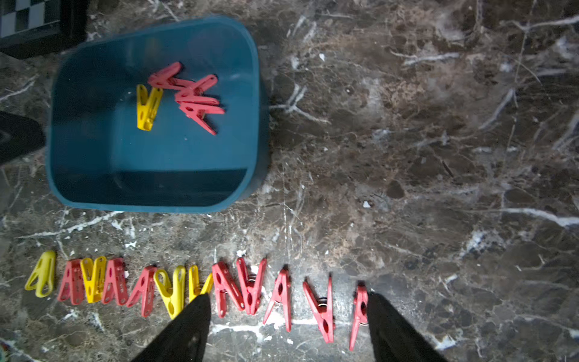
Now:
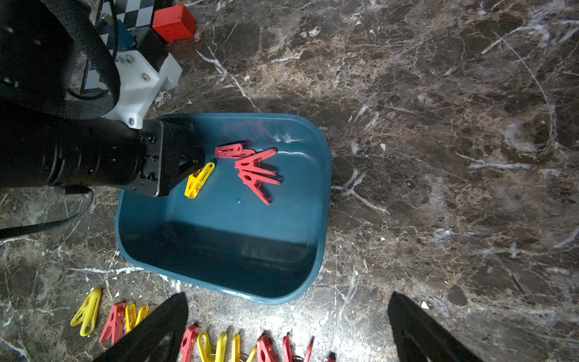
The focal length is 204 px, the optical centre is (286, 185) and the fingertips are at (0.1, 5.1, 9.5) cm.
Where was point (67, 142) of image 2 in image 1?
out of view
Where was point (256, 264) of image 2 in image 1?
[205, 195]
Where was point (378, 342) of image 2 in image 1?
[326, 246]
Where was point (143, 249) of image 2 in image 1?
[83, 191]
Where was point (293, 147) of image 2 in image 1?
[232, 69]
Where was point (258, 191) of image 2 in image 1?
[203, 122]
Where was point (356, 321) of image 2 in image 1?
[305, 231]
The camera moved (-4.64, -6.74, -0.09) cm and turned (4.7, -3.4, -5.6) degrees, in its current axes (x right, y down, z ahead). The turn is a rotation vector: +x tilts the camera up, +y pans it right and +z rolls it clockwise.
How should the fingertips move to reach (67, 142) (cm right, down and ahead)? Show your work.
Match in image 1: out of view, so can't triangulate
Estimated depth ≈ 14.2 cm
Right of the camera = (x - centre x) · depth / focal length = (67 - 286) · 14.2 / 204 = -15.2 cm
Down from the camera = (y - centre y) · depth / focal length = (142 - 185) · 14.2 / 204 = -3.0 cm
From the fingertips = (right, down, depth) - fingertips = (-15.2, -3.0, 14.2) - (0.1, 5.1, 9.5) = (-15.3, -8.1, 4.7) cm
Would the fingertips close on that exact spot? no
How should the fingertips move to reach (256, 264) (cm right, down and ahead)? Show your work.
Match in image 1: (205, 195)
Lens distortion: small, but non-square pixels can throw off triangulation
Estimated depth ≈ 24.6 cm
Right of the camera ≈ -3.6 cm
Down from the camera ≈ 8.8 cm
From the fingertips = (right, down, depth) - fingertips = (-3.6, 8.8, 24.6) - (0.1, 5.1, 9.5) = (-3.7, 3.7, 15.1) cm
Would the fingertips close on that exact spot? no
